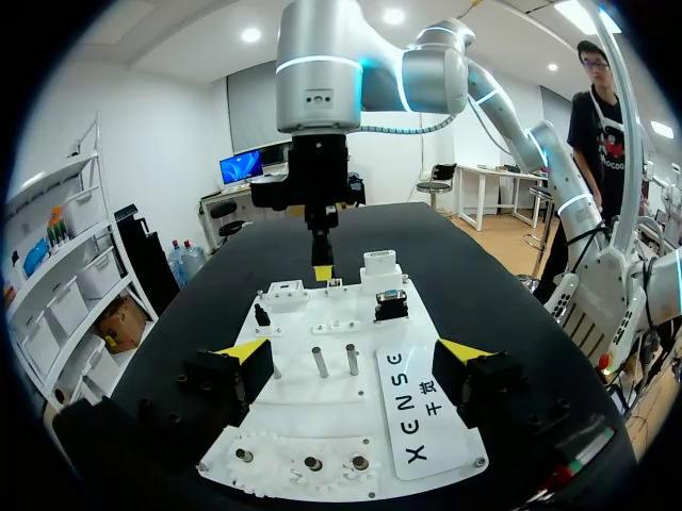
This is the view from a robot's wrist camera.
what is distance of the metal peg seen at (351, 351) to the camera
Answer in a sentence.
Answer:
From where the picture was taken, the metal peg seen at (351, 351) is about 0.186 meters away.
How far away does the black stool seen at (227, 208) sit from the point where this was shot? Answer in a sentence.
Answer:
The distance between the camera and the black stool seen at (227, 208) comes out to 1.985 meters.
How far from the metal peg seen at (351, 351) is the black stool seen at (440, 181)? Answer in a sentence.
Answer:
The metal peg seen at (351, 351) lies at a distance from the black stool seen at (440, 181) of about 2.405 meters.
